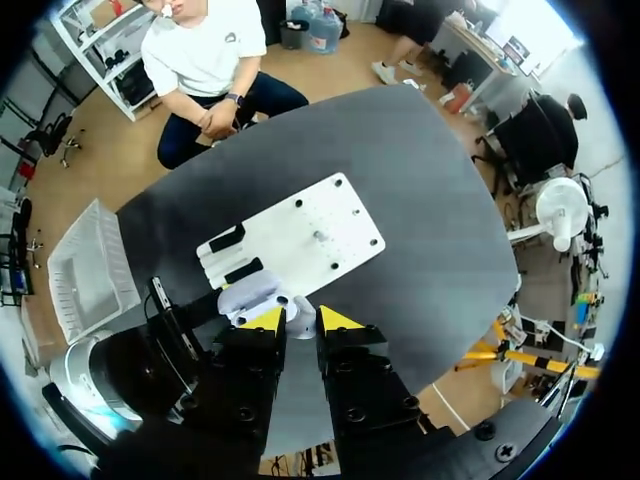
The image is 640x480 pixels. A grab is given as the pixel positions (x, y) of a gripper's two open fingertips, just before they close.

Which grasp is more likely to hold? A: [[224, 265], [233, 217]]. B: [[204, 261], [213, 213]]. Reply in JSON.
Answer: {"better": "A", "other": "slips"}

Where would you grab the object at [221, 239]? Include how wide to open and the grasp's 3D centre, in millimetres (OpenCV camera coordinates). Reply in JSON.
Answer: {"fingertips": [[225, 229], [236, 251]], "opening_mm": 43, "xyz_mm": [-129, 13, 336]}

